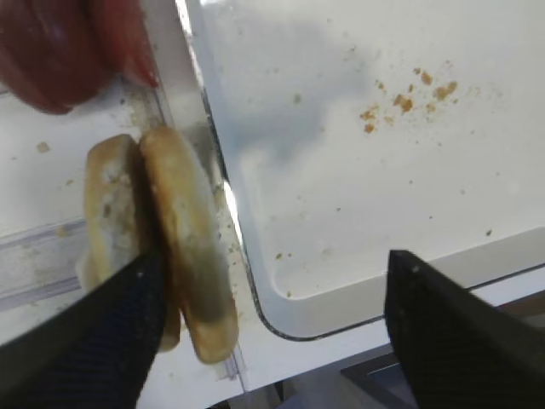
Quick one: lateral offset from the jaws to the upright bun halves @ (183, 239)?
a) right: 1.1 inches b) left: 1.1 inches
b)
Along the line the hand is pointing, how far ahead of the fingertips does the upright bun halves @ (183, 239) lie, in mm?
6 millimetres
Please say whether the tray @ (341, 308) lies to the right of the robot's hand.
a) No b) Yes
b)
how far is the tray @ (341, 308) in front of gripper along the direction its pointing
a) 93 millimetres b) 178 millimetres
a)
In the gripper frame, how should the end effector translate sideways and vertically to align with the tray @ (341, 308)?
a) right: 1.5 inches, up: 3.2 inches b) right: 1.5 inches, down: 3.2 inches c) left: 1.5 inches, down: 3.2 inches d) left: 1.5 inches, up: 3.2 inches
b)
